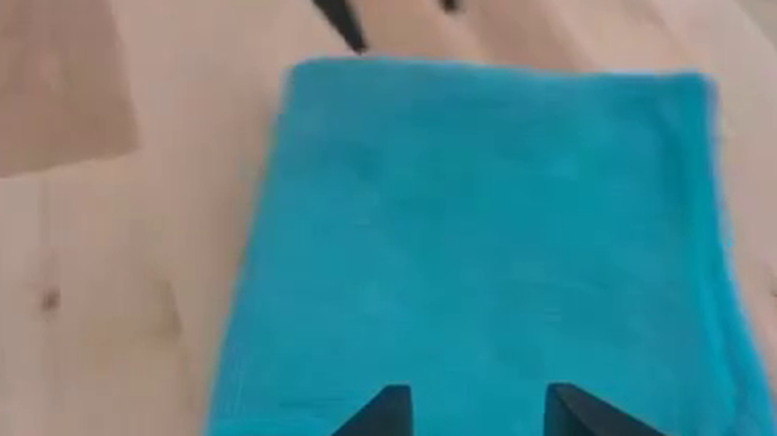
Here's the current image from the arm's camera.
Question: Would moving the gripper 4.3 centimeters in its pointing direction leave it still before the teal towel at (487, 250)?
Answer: Yep.

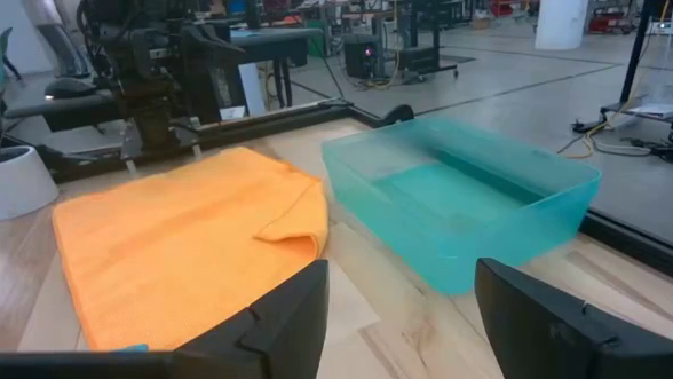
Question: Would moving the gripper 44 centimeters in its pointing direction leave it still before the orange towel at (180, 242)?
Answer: Nope.

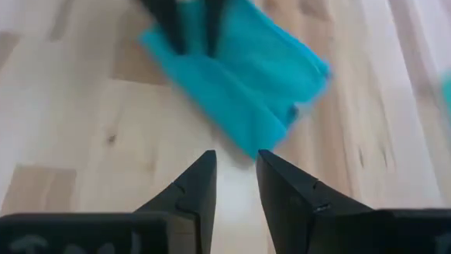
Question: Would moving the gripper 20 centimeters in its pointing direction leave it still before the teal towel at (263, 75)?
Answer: Nope.

